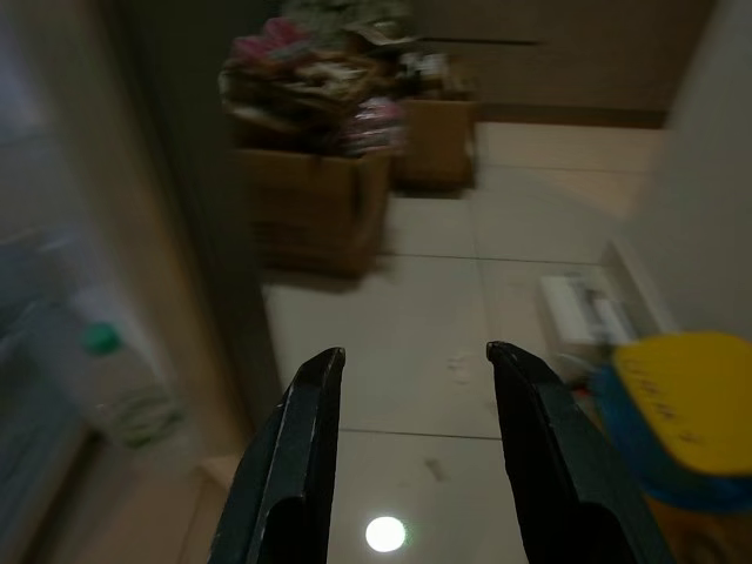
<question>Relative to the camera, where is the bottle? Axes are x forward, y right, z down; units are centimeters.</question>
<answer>(48.1, -24.3, 13.8)</answer>
